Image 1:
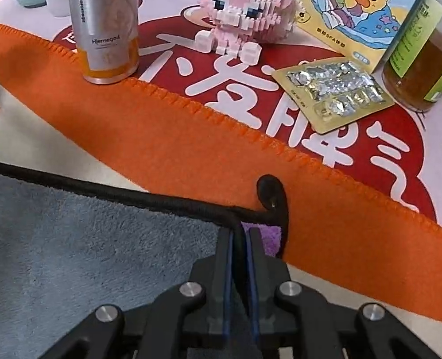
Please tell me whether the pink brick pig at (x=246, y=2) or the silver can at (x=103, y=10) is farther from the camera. The pink brick pig
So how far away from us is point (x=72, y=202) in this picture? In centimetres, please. 14.1 cm
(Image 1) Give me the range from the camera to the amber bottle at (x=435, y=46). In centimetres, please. 16.5 cm
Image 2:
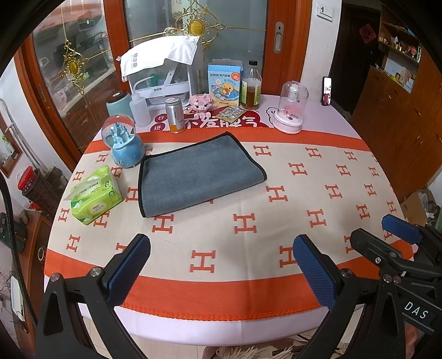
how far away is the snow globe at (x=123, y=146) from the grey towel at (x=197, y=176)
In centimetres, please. 21.7 cm
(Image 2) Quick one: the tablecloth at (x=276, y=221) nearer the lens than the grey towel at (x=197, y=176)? Yes
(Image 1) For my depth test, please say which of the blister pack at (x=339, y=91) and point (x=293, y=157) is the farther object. The blister pack at (x=339, y=91)
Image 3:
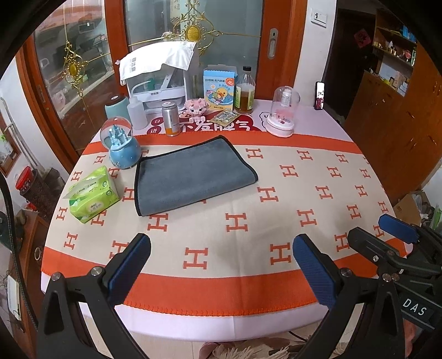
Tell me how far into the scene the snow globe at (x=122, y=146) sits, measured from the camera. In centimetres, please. 40.3 cm
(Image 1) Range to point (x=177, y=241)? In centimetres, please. 13.6 cm
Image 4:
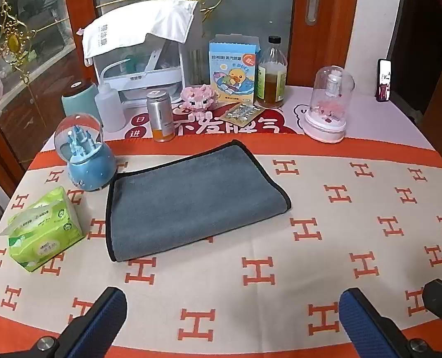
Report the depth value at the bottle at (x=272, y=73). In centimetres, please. 60.0 cm
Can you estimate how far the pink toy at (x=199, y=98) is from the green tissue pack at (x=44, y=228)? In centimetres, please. 44.1 cm
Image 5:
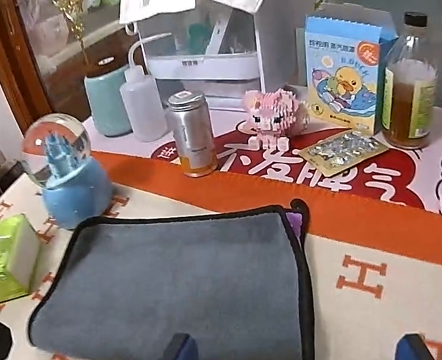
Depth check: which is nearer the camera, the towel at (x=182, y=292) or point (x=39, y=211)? The towel at (x=182, y=292)
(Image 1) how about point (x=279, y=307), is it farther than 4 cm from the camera Yes
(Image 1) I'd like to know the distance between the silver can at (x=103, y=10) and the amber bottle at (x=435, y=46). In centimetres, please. 27.7 cm
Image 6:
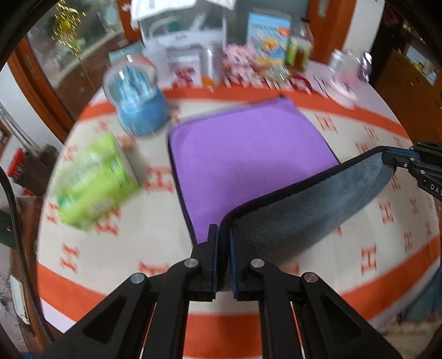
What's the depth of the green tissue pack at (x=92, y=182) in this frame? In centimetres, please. 18.9 cm
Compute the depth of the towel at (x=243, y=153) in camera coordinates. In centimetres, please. 27.5 cm
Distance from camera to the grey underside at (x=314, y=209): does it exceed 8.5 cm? Yes
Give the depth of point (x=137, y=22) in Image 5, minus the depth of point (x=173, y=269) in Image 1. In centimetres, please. 49.1 cm
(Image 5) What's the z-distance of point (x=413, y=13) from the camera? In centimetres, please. 38.9 cm
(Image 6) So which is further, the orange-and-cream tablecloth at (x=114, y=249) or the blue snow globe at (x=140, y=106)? The blue snow globe
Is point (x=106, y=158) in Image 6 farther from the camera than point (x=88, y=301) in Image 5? No
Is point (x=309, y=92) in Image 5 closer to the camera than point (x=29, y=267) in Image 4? No
